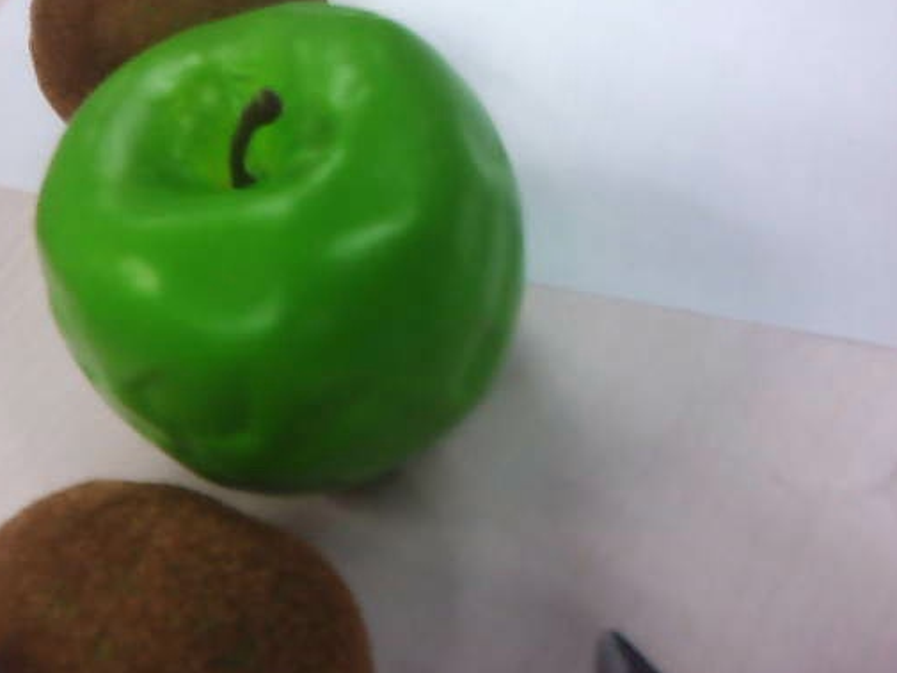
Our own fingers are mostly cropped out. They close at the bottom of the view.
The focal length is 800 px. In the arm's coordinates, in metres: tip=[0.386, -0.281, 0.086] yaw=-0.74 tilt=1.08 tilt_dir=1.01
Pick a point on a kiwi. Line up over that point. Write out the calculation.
Kiwi: at (146, 613)
Where the gripper would land: (315, 658)
Gap right in the image ≈ -0.019 m
Gap up in the image ≈ 0.004 m
Image right, in the arm's axes = (cos(yaw), sin(yaw)) = (cos(-0.74), sin(-0.74)) = (0.738, -0.674)
Image up, in the arm's axes = (-sin(yaw), cos(yaw)) = (0.674, 0.738)
Move = gap right * image right + gap up * image up = -0.019 * (0.738, -0.674) + 0.004 * (0.674, 0.738) = (-0.011, 0.016) m
New position = tip + move = (0.386, -0.281) + (-0.011, 0.016) = (0.375, -0.265) m
Distance to move = sqrt((-0.011)^2 + 0.016^2) = 0.019 m
Lined up before moving (within 0.02 m)? 0.019 < 0.02, so yes
